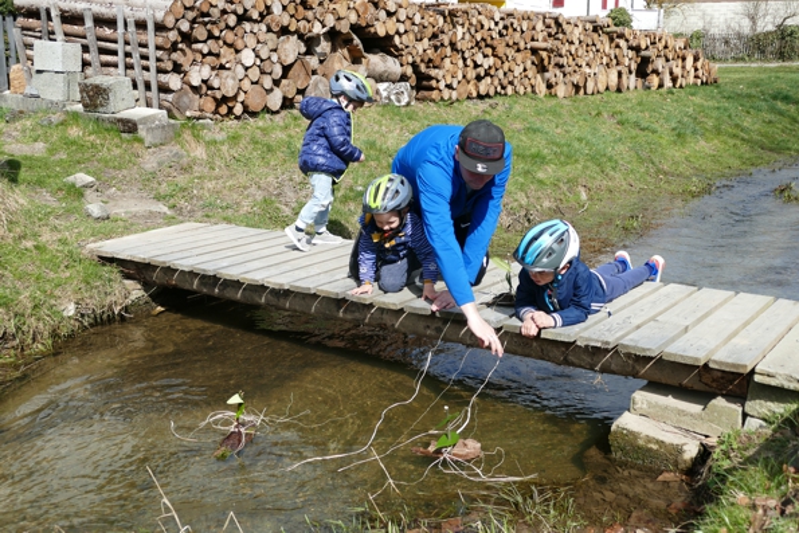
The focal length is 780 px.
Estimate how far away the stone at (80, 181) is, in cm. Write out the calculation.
Opposite edges: (64, 179), (97, 182)
Actual span ≈ 37.7 cm
Span in the image = √((97 − 64)² + (182 − 179)²) = 33 px
Depth = focal length × actual span ÷ span in the image = 780 × 37.7 ÷ 33 = 891.1 cm
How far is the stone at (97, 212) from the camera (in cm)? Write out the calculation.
Opposite edges: (85, 211), (109, 211)
Actual span ≈ 25.9 cm
Span in the image = 109 − 85 = 24 px
Depth = focal length × actual span ÷ span in the image = 780 × 25.9 ÷ 24 = 841.8 cm
